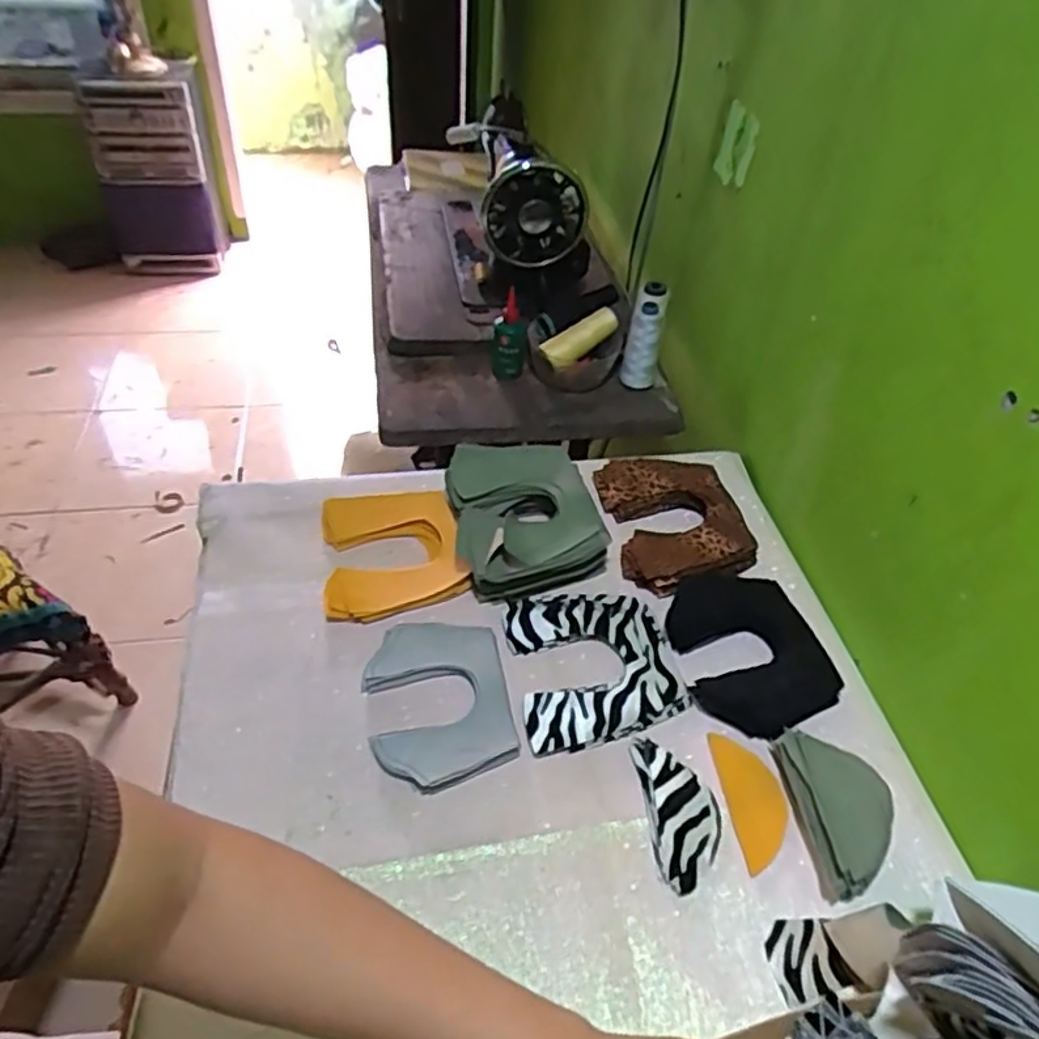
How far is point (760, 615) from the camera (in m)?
0.690
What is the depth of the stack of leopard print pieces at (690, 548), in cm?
81.0
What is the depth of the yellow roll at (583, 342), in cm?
99.8
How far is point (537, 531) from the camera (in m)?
0.755
